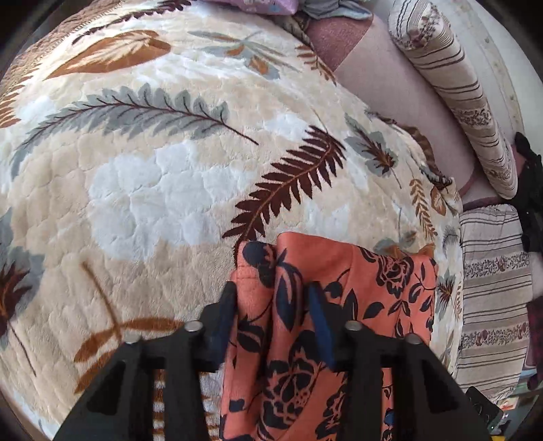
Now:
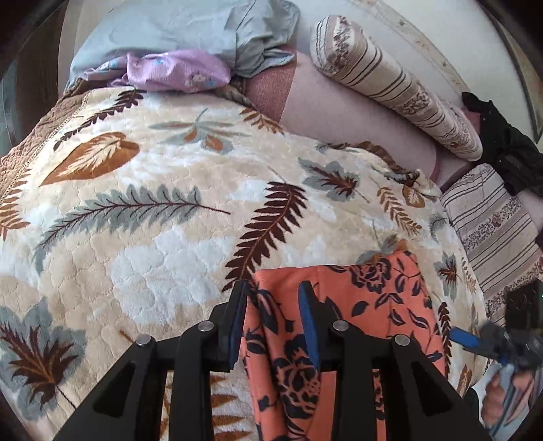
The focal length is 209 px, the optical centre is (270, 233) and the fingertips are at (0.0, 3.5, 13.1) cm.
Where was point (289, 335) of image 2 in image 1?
[298, 329]
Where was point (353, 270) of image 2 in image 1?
[381, 262]
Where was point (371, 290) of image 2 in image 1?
[390, 292]
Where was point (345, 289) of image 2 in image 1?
[369, 284]
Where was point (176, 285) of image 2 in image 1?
[167, 215]
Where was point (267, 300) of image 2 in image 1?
[292, 281]
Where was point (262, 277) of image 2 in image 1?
[290, 243]
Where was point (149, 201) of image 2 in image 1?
[163, 105]
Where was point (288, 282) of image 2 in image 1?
[322, 260]
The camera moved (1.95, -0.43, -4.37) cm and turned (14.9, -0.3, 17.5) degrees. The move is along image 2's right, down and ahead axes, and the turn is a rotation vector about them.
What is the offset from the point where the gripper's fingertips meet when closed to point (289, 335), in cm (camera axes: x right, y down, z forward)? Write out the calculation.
In image 1: (298, 329)
Lens distortion: small
Corrected for the turn = (298, 329) rotated by (-14.9, 0.3, -17.5) degrees = (345, 388)
Parallax in x = 345 - 289 = 56 px
Pixels from centre = 345 - 270 = 75 px
Depth = (focal length · move right - pixels from centre · move ahead) / parallax = (209 · 1.95 - 75 · (-4.37)) / 56 = (407.55 - (-327.75)) / 56 = 735.3 / 56 = 13.1 cm
Right of the camera ≈ 1.3 cm
Down from the camera ≈ 7.0 cm
From the fingertips = (right, down, depth) - fingertips = (1.3, 7.0, 13.1) - (0.0, 3.5, 13.1) = (1.3, 3.5, 0.0) cm
If I closed now, would that point be between the fingertips? no
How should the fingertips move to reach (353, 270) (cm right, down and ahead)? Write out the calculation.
In image 1: (381, 262)
Lens distortion: too large to triangulate
Depth ≈ 20.3 cm
Right of the camera ≈ 8.6 cm
Down from the camera ≈ 3.8 cm
From the fingertips = (right, down, depth) - fingertips = (8.6, 3.8, 20.3) - (0.0, 3.5, 13.1) = (8.6, 0.3, 7.2) cm
If I closed now, would that point be between the fingertips? no
